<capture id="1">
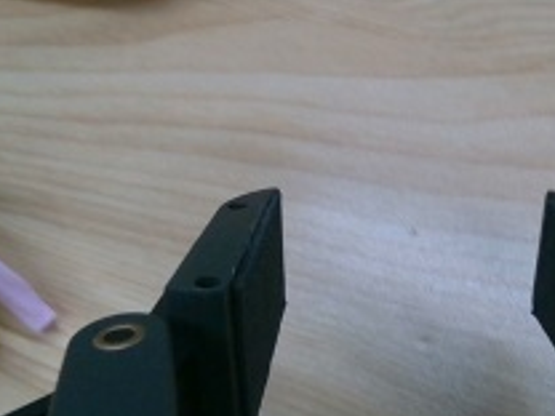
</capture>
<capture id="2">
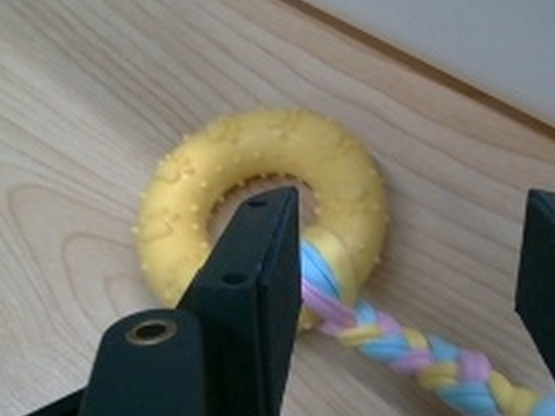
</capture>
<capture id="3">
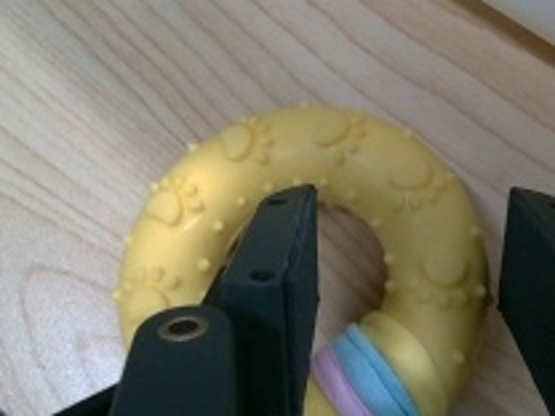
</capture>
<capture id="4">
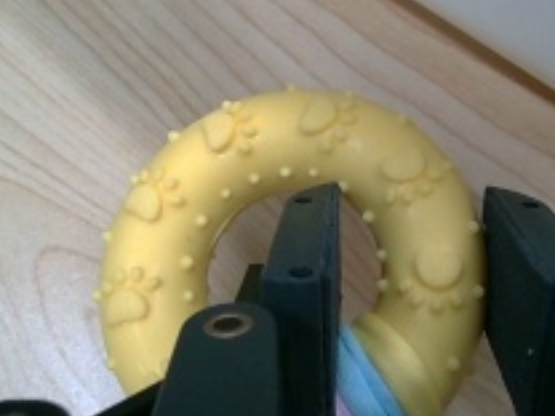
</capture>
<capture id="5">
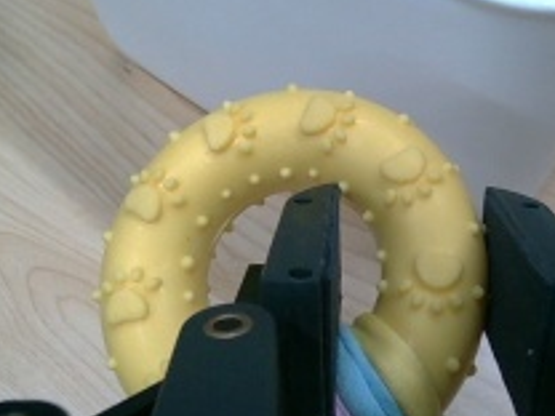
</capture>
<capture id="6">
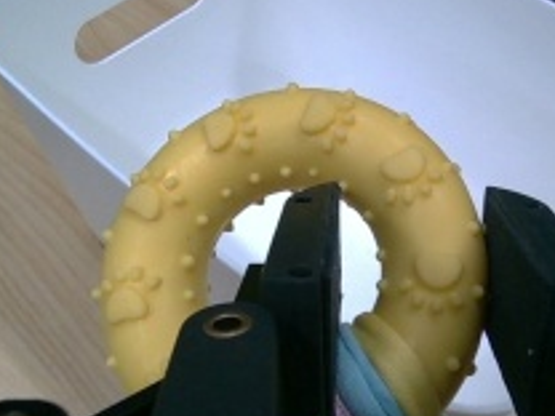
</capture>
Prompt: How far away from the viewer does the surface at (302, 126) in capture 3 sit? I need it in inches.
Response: ~4.0 in

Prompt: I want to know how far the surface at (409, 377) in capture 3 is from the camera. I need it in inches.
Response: ~3.2 in

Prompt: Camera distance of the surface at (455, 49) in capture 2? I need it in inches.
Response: ~6.5 in

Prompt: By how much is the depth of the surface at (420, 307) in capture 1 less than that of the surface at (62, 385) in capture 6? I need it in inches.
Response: 7.1 in

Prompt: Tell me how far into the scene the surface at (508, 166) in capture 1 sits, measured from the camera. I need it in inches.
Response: ~5.6 in

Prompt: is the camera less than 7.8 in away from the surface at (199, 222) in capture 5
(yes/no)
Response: Yes

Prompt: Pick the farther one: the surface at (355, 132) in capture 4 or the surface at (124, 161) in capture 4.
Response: The surface at (124, 161) in capture 4

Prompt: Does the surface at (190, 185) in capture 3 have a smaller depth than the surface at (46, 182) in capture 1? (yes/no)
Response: Yes

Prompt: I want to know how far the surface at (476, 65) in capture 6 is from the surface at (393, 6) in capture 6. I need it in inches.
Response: ~2.2 in

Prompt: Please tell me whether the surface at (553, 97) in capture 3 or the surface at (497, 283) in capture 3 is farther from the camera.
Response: The surface at (553, 97) in capture 3

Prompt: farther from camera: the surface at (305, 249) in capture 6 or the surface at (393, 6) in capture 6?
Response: The surface at (393, 6) in capture 6

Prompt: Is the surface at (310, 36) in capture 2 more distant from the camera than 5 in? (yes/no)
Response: Yes

